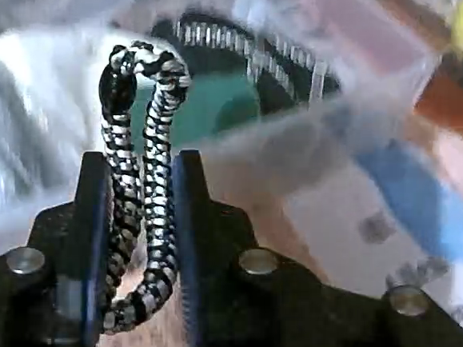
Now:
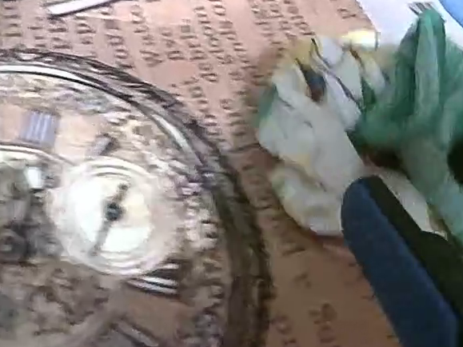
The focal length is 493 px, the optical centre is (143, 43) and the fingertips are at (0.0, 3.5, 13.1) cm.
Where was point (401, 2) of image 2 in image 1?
[349, 223]
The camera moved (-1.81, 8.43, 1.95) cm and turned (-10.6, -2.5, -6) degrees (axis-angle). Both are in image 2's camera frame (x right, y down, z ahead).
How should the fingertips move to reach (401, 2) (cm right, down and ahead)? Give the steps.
Same point in image 1: (349, 223)
Lens distortion: too large to triangulate
Depth ≈ 21.9 cm
Right of the camera ≈ 12.7 cm
Down from the camera ≈ -2.0 cm
From the fingertips = (right, down, depth) - fingertips = (12.7, -2.0, 21.9) - (0.0, 3.5, 13.1) = (12.7, -5.5, 8.8) cm
Between the fingers? no
